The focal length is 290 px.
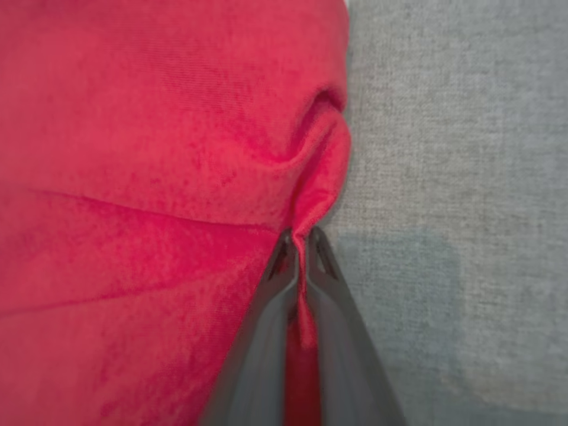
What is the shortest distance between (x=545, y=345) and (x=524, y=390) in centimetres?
1.5

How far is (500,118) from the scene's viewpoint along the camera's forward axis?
89 millimetres

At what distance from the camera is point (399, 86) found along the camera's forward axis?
0.322 feet

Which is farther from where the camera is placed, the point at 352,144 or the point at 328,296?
the point at 352,144

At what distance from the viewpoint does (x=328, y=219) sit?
10.0cm

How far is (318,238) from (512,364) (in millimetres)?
68

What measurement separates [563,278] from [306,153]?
3.33 inches

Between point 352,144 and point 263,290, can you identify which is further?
point 352,144

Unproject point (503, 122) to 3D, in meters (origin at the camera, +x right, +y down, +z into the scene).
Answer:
(0.069, -0.029, 0.089)

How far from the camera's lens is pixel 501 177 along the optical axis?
8.7cm

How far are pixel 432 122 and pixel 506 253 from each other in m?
0.047

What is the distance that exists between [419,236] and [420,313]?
0.024 meters

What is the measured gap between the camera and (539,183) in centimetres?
8.5

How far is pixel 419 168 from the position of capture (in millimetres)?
94

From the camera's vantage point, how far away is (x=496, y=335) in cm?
8.4

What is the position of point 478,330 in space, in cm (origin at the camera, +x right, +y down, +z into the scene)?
(5.9, 3.5, 8.6)

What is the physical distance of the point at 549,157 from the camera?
8.5 cm

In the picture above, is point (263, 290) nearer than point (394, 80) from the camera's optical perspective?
Yes

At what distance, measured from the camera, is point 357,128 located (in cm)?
10.0

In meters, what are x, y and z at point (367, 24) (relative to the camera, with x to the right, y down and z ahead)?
(0.030, -0.068, 0.104)

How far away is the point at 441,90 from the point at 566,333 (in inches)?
3.26
